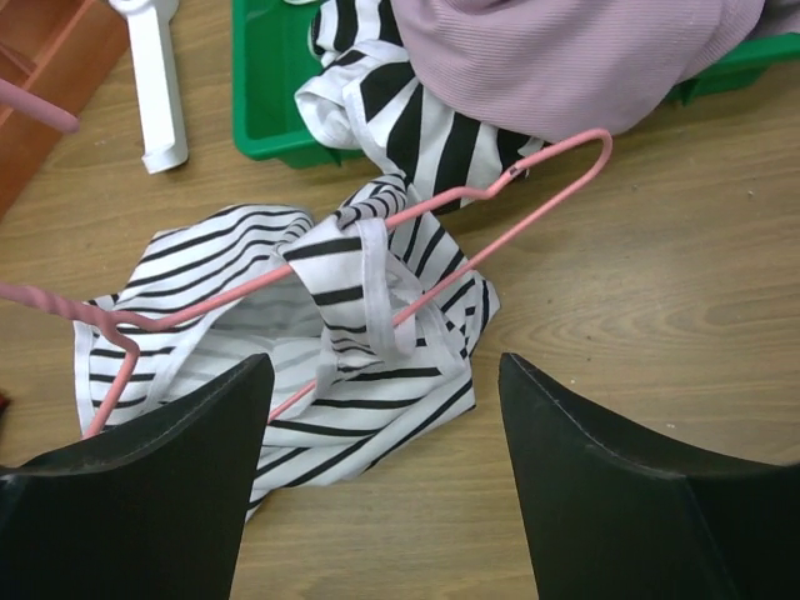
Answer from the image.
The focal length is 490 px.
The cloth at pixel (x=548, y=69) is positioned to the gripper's right.
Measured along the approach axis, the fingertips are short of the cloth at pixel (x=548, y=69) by 15.9 centimeters.
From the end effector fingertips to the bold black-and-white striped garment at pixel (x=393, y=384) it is 14.6 centimeters.
